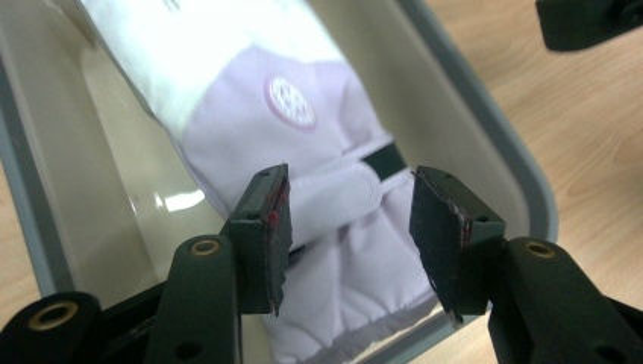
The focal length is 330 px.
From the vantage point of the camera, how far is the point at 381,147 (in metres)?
0.156

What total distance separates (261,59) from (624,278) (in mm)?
283

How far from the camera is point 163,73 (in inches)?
5.44

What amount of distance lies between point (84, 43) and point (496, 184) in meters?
0.273

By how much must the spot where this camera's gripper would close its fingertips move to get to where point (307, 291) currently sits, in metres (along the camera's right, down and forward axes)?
(-0.015, 0.035, 0.014)

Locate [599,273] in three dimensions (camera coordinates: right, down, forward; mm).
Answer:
(196, 64, 230)

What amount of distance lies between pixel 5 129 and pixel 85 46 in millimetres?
134

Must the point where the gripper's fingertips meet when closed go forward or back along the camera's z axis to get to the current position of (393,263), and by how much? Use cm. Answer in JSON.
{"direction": "forward", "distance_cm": 2.1}

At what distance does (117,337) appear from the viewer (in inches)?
2.39

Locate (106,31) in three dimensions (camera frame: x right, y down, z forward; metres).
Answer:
(-0.097, -0.068, 0.147)

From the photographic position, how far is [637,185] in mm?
259

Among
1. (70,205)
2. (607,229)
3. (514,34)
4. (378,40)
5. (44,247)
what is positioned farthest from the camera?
(514,34)

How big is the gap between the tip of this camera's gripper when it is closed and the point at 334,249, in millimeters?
28

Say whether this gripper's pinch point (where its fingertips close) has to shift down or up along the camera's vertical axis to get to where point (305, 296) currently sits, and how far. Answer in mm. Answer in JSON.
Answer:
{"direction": "down", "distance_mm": 37}

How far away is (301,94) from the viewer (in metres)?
0.150

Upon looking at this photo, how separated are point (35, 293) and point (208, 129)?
14.2cm

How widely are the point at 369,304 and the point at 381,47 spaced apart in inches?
6.06

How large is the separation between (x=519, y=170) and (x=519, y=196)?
0.012 meters

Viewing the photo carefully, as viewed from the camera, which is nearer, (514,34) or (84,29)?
(84,29)

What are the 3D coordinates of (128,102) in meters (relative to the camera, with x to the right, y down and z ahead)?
(-0.131, -0.054, 0.221)

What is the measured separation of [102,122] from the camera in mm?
213

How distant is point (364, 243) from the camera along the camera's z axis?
0.135 meters

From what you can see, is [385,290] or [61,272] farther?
[385,290]

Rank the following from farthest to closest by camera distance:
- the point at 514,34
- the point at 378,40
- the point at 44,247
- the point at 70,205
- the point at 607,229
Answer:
the point at 514,34, the point at 607,229, the point at 378,40, the point at 70,205, the point at 44,247

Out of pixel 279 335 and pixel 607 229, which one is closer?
pixel 279 335

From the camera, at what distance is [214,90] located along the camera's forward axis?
129 mm

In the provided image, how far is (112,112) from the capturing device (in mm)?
216
